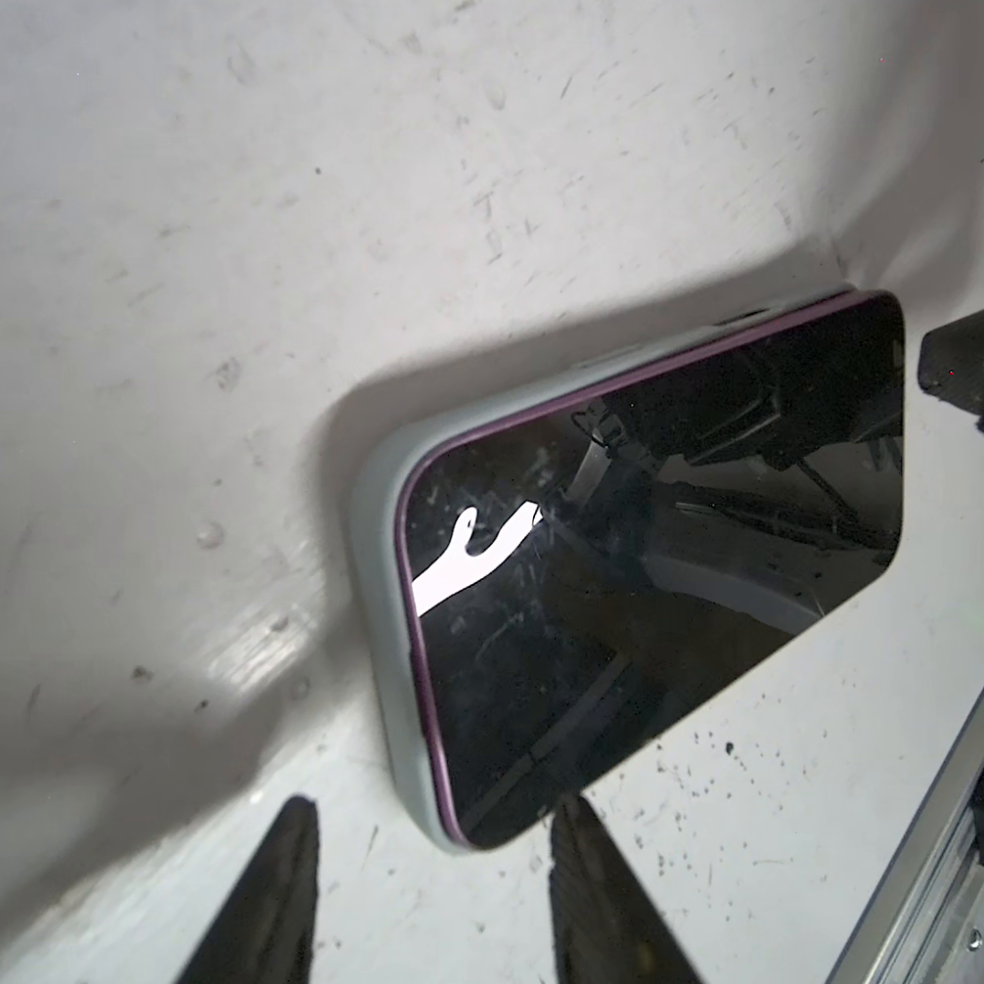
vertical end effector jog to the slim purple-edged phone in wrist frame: up 2.1 cm
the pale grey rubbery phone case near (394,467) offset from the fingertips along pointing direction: 2.7 cm
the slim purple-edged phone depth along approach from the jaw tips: 4.0 cm
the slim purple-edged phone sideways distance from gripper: right 3.3 cm
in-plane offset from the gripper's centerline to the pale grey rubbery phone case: left 0.5 cm; up 4.1 cm
